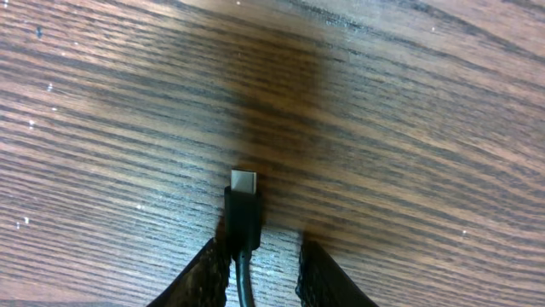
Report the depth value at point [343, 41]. 76 millimetres
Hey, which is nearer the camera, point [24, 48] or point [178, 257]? point [24, 48]
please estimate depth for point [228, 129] 85 millimetres
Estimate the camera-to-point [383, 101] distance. 81 millimetres
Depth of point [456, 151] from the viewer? 85 millimetres
